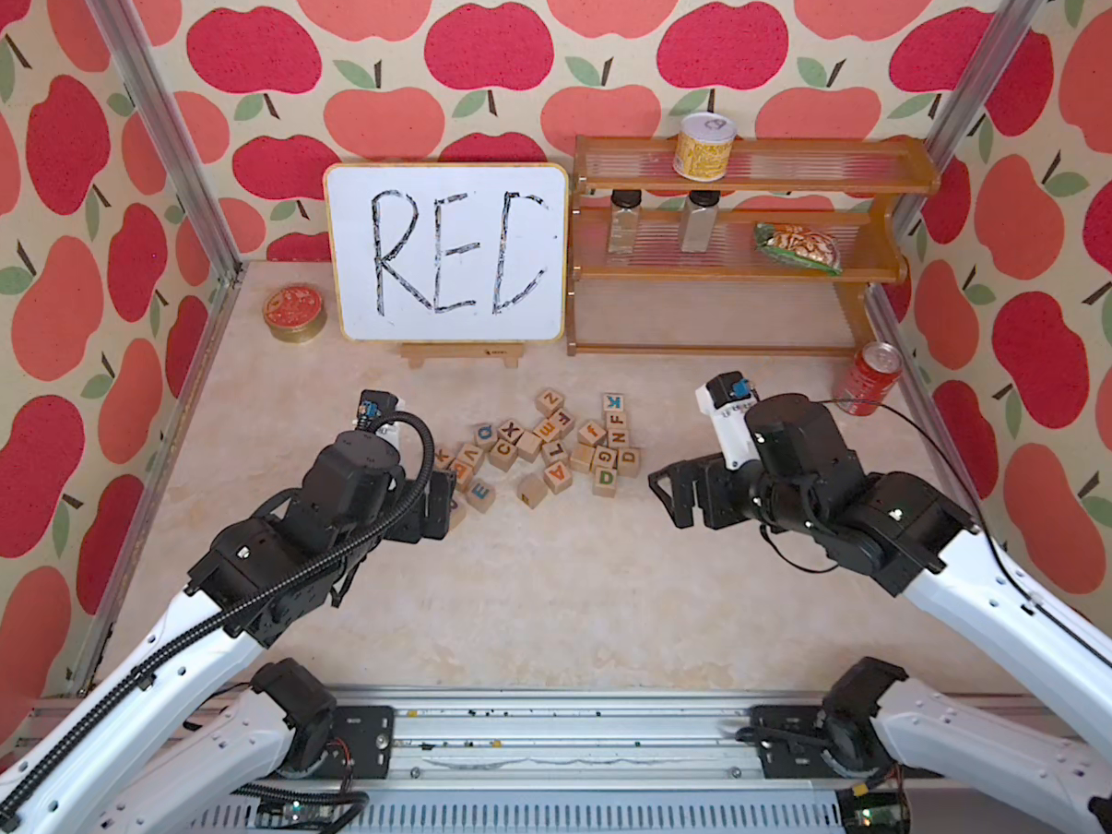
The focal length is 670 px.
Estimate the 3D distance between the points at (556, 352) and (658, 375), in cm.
16.8
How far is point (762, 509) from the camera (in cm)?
62.2
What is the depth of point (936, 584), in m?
0.480
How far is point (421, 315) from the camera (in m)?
1.035
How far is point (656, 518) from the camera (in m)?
0.930
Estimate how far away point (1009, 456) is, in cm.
92.7
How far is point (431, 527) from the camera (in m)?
0.676
